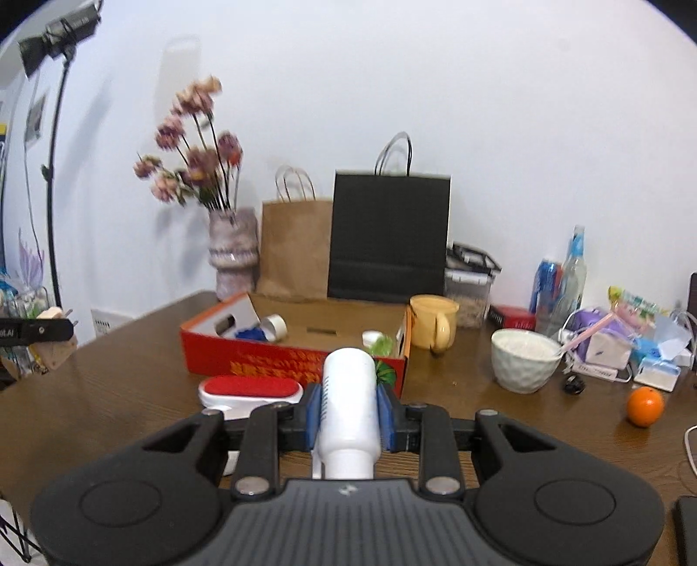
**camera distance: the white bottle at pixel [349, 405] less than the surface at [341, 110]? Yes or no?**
yes

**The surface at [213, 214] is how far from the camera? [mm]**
754 mm

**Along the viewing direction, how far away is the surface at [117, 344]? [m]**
0.53 m

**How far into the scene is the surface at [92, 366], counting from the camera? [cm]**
44 cm

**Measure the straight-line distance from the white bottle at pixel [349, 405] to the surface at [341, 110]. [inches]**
32 in

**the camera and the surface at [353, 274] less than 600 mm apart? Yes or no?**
no

